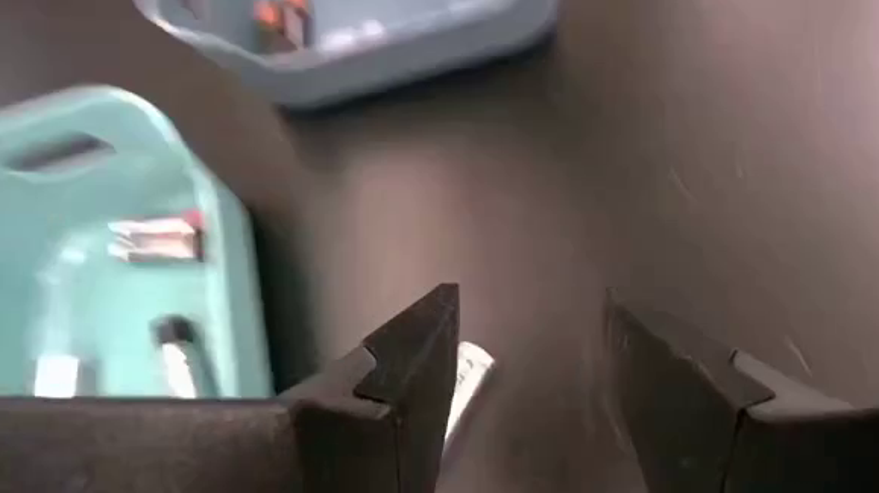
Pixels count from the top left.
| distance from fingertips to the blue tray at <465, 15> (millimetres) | 122 |
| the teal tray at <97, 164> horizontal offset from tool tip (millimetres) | 150 left |
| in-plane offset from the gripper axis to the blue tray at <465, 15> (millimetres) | 19 left, 66 up |
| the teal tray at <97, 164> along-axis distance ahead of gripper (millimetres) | 74 |
